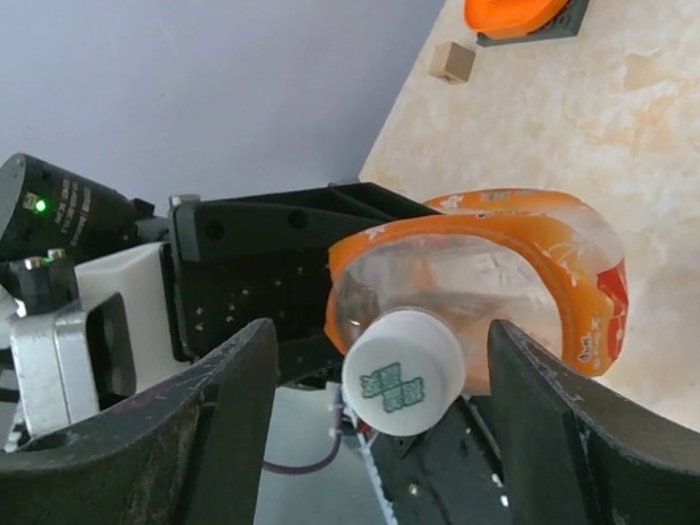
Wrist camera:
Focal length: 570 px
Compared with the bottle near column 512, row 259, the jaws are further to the left in the image.
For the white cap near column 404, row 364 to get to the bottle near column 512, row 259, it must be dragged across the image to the right.
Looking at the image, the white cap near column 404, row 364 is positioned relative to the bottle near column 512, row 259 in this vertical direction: down.
